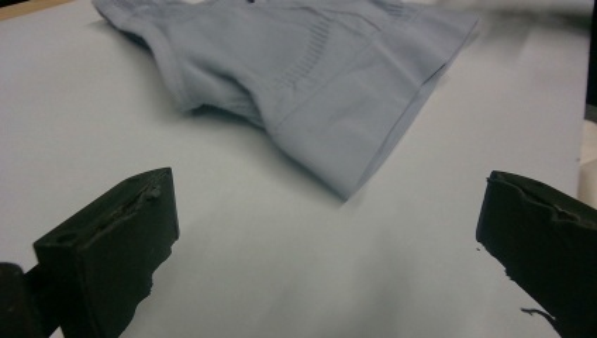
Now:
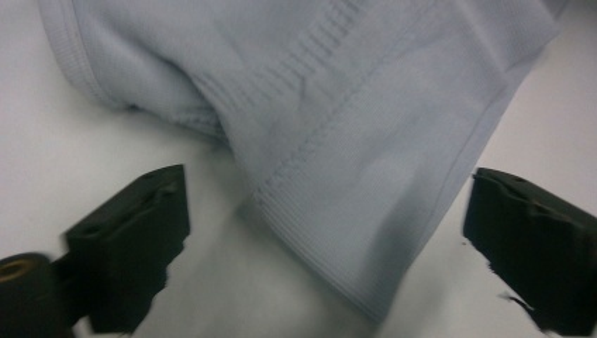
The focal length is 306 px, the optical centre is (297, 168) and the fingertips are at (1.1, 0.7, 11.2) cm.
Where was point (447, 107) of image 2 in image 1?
[382, 100]
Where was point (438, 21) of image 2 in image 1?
[368, 56]
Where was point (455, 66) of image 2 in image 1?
[384, 79]
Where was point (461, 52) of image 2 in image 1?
[386, 73]
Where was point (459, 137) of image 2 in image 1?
[393, 116]
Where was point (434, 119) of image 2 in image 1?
[374, 104]
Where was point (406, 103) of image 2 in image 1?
[354, 95]
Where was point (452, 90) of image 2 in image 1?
[384, 91]
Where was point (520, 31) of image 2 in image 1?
[422, 63]
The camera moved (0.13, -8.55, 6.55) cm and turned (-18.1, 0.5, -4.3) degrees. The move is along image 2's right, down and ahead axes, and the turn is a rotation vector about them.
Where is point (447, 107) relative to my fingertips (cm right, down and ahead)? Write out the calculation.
Match in image 1: (382, 100)
Lens distortion: small
Corrected for the turn = (382, 100) rotated by (18.1, -0.5, 4.3) degrees = (399, -5)
Disparity in y = -5 - 107 = -112 px
Pixels from centre = -5 - 168 = -173 px
Depth = (focal length * move down - pixels from centre * move ahead) / disparity = (306 * (-8.55) - (-173) * 6.55) / (-112) = (-2616.3 - (-1133.15)) / (-112) = -1483.15 / (-112) = 13.2 cm
Right of the camera = (x - centre x) * depth / focal length = (447 - 297) * 13.2 / 306 = 6.5 cm
Down from the camera = (y - centre y) * depth / focal length = (107 - 168) * 13.2 / 306 = -2.6 cm
From the fingertips = (right, down, depth) - fingertips = (6.5, -2.6, 13.2) - (1.1, 0.7, 11.2) = (5.4, -3.3, 2.0) cm
Would closing now pinch that exact spot? no
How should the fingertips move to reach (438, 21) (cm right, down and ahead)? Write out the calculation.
Match in image 1: (368, 56)
Lens distortion: small
Corrected for the turn = (368, 56) rotated by (18.1, -0.5, 4.3) degrees = (392, -65)
Disparity in y = -65 - 21 = -86 px
Pixels from centre = -65 - 168 = -233 px
Depth = (focal length * move down - pixels from centre * move ahead) / disparity = (306 * (-8.55) - (-233) * 6.55) / (-86) = (-2616.3 - (-1526.15)) / (-86) = -1090.15 / (-86) = 12.7 cm
Right of the camera = (x - centre x) * depth / focal length = (438 - 297) * 12.7 / 306 = 5.9 cm
Down from the camera = (y - centre y) * depth / focal length = (21 - 168) * 12.7 / 306 = -6.1 cm
From the fingertips = (right, down, depth) - fingertips = (5.9, -6.1, 12.7) - (1.1, 0.7, 11.2) = (4.8, -6.8, 1.5) cm
Would closing now pinch that exact spot? no
